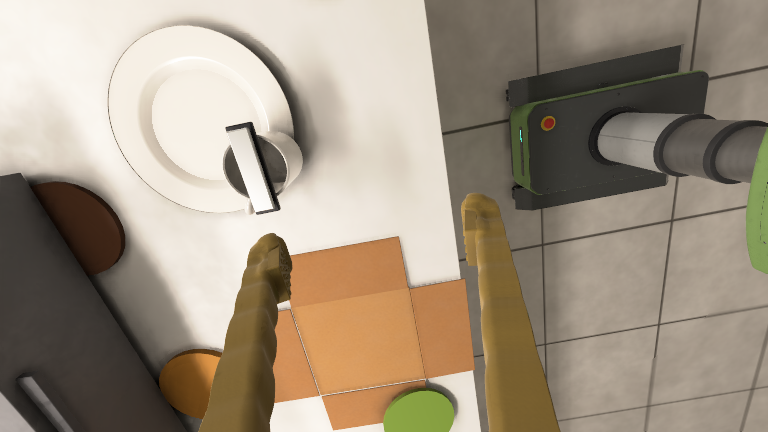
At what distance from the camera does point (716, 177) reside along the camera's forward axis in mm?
710

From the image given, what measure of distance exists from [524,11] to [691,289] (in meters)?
1.595

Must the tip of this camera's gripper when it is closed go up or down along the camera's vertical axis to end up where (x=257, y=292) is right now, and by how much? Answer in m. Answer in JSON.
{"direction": "down", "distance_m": 0.020}

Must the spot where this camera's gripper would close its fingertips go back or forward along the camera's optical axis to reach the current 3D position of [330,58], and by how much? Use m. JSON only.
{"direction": "forward", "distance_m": 0.295}

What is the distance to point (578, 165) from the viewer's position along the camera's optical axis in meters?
1.091

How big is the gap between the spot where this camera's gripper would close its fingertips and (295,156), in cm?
32.0

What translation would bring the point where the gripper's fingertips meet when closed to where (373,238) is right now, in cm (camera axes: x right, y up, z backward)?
(-1.4, -3.2, -39.7)

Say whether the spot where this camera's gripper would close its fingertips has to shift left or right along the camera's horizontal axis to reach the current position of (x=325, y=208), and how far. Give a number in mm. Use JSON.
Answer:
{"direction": "left", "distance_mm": 99}

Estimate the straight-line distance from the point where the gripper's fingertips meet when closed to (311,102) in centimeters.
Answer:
38.4

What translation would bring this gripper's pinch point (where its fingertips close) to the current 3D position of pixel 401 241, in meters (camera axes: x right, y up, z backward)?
(0.038, -0.038, -0.400)

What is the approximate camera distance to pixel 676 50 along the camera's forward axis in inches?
41.33

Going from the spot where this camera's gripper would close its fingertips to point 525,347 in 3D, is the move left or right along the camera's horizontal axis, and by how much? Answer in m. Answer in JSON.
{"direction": "right", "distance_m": 0.038}

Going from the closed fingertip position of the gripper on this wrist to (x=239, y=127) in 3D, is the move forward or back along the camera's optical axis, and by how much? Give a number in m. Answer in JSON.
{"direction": "forward", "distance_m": 0.212}

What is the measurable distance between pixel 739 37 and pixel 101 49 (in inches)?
77.78

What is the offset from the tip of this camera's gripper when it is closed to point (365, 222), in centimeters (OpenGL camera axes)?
(-2.8, -0.2, -38.6)

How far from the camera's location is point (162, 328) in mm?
625

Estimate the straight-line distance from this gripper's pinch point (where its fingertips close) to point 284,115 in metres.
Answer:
0.378

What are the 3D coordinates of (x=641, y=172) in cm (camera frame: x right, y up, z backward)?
(92.2, 15.6, -110.2)

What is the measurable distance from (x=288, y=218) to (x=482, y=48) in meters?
1.047

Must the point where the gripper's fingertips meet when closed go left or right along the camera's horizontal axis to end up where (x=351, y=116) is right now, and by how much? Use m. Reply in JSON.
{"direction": "left", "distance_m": 0.047}
